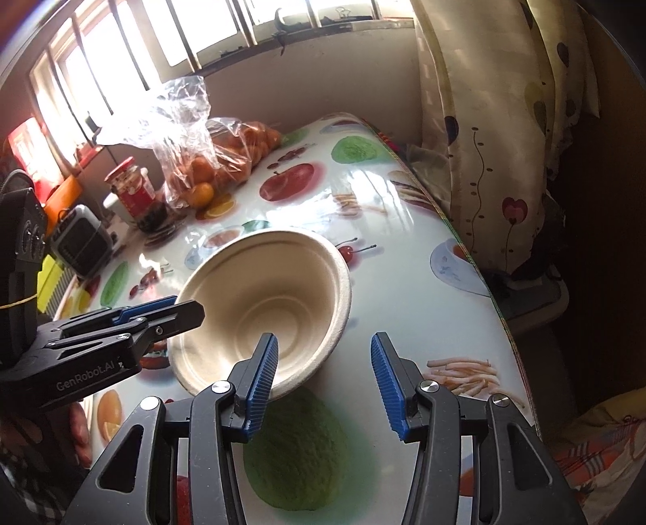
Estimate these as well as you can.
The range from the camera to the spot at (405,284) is 178 mm.
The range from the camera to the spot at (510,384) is 113 mm.
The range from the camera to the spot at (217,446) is 50 mm.
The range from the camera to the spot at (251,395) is 76 mm.
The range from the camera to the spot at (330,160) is 317 mm.
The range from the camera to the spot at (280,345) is 176 mm.
